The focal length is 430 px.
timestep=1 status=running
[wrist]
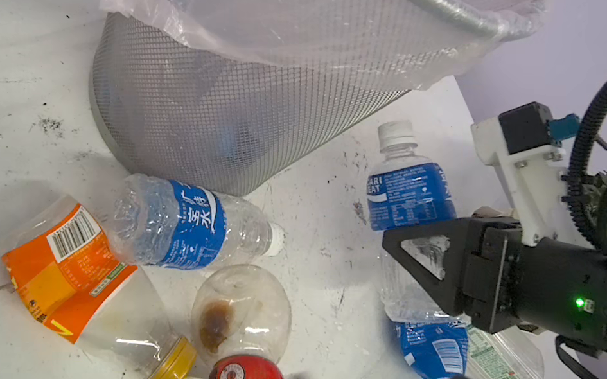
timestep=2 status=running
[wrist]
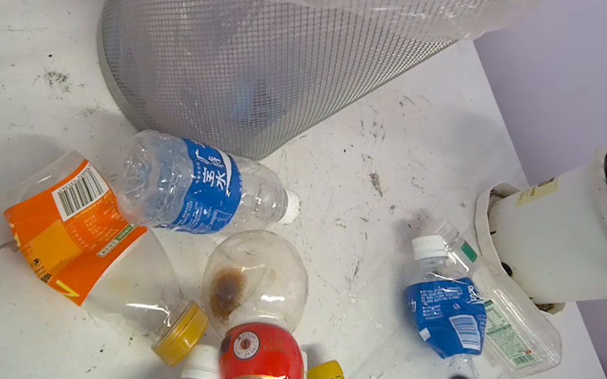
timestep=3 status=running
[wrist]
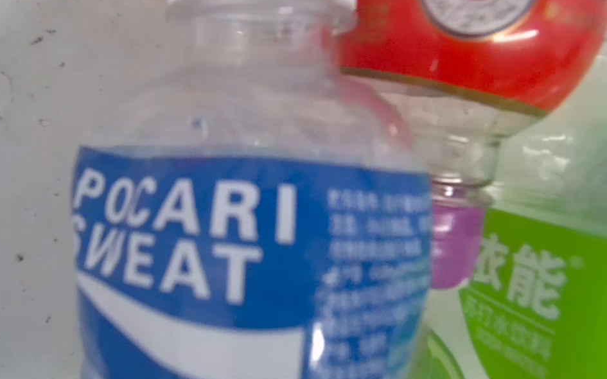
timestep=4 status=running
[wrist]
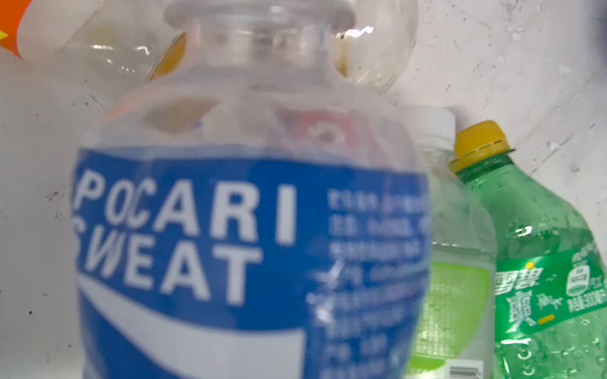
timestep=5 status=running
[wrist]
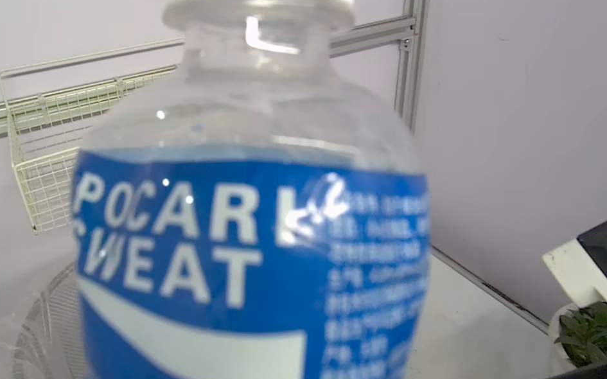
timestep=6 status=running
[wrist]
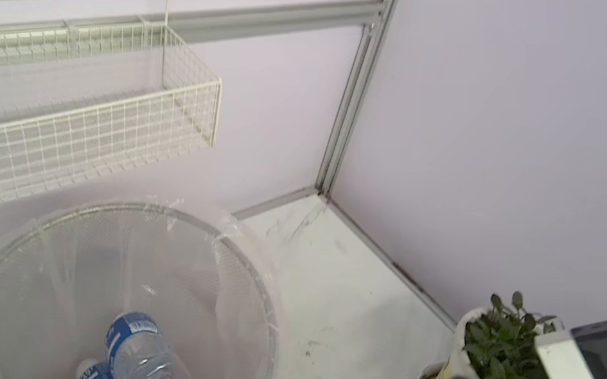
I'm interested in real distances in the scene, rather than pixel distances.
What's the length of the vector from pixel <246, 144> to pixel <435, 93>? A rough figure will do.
34 cm
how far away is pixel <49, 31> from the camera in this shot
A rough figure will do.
43 cm
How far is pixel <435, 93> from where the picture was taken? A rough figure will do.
80 cm
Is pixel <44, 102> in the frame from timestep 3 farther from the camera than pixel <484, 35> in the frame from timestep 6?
No
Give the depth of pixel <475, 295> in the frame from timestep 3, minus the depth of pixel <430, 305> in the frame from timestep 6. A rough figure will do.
-74 cm
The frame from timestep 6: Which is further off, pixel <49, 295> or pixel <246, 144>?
Pixel <246, 144>
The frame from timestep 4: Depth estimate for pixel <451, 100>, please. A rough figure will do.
26 cm
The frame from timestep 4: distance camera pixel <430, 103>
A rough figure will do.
26 cm
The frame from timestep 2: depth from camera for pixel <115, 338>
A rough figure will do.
29 cm
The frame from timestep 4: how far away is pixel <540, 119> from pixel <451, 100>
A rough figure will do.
6 cm
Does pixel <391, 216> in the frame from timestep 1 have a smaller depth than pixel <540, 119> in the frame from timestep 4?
No
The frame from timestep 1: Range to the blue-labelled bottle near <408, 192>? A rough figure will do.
38 cm
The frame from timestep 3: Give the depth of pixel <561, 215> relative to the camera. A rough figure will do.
10 cm
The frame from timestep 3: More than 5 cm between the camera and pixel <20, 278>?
Yes
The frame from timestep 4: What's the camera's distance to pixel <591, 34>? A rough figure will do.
30 cm
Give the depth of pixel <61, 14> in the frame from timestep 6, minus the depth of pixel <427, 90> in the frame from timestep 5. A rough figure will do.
-44 cm
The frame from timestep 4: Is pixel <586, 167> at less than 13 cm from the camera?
No
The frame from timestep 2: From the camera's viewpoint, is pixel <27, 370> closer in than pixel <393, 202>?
Yes
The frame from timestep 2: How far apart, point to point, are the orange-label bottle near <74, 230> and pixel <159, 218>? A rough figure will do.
6 cm
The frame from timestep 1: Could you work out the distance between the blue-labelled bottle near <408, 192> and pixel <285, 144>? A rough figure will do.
12 cm
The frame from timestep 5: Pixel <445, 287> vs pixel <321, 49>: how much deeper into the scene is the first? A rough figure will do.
77 cm
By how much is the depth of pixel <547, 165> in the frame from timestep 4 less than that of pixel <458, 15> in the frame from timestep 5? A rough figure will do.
50 cm
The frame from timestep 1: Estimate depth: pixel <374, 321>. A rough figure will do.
49 cm
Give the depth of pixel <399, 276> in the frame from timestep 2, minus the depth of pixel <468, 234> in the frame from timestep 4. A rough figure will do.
30 cm
